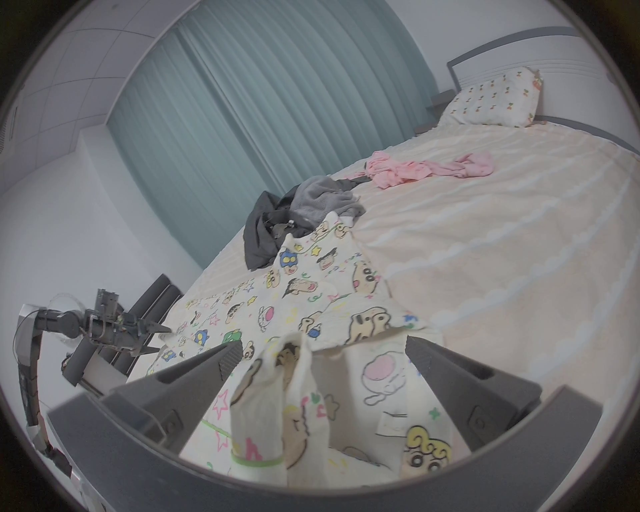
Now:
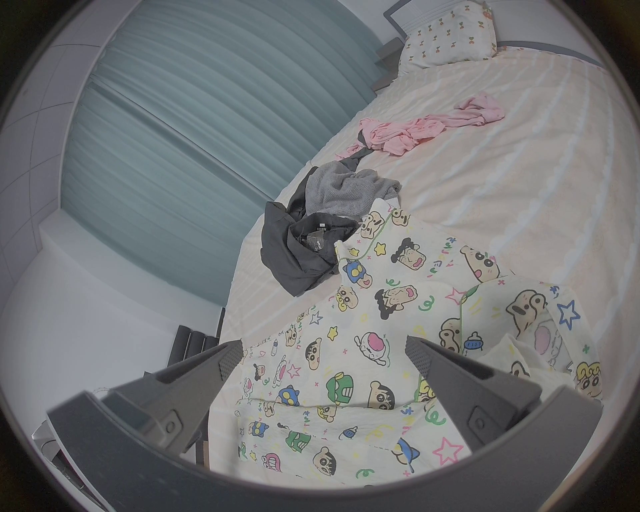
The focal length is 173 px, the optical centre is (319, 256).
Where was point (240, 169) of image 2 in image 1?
[270, 159]
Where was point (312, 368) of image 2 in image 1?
[226, 322]
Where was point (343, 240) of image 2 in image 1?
[296, 237]
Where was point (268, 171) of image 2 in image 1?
[294, 170]
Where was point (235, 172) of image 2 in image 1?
[265, 160]
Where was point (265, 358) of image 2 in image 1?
[205, 308]
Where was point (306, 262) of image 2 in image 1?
[264, 244]
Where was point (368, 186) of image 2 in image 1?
[332, 201]
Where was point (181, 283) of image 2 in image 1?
[180, 238]
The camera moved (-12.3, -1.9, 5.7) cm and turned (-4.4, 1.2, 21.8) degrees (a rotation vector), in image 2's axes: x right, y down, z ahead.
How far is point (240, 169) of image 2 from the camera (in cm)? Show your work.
Match in image 1: (270, 159)
Lens distortion: too large to triangulate
Depth by eye ≈ 126.4 cm
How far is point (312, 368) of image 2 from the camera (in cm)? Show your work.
Match in image 1: (226, 322)
Lens distortion: too large to triangulate
Depth by eye ≈ 25.7 cm
